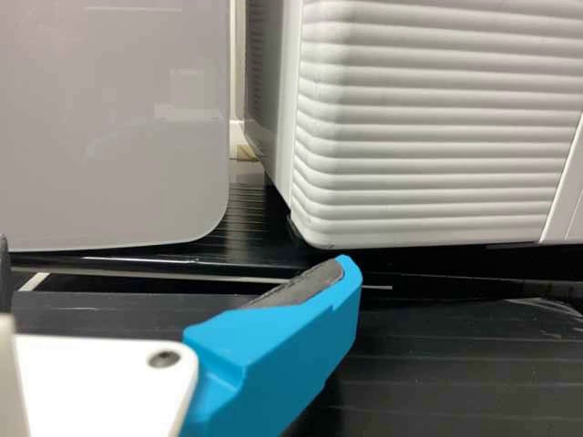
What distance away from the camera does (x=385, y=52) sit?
0.204 meters

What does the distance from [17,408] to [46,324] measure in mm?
204

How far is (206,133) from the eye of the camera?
10.26 inches

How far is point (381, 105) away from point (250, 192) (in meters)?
0.228

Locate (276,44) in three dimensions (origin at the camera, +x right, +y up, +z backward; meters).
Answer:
(-0.010, 0.122, -0.288)

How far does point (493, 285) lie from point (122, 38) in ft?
0.938

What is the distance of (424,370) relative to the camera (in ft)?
0.709

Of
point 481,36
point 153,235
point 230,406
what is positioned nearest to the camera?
point 230,406

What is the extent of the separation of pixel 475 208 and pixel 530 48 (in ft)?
0.298

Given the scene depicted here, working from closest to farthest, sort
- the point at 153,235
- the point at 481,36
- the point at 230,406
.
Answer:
the point at 230,406, the point at 481,36, the point at 153,235

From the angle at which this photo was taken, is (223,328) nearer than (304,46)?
Yes

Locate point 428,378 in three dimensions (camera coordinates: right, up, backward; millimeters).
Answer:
(71, -82, -212)

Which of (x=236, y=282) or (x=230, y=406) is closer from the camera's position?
(x=230, y=406)

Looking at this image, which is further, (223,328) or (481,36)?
(481,36)

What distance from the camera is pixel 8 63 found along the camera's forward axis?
223mm

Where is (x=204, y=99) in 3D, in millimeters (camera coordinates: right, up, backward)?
(-53, 72, -251)

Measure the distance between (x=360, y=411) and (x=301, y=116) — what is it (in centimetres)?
15.7

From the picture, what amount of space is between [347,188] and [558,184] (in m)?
0.132

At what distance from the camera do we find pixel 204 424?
70mm

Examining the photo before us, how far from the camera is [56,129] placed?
0.243 m

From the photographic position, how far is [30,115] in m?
0.237

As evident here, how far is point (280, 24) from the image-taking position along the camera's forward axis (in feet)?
0.888

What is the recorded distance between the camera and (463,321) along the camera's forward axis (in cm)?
26.0
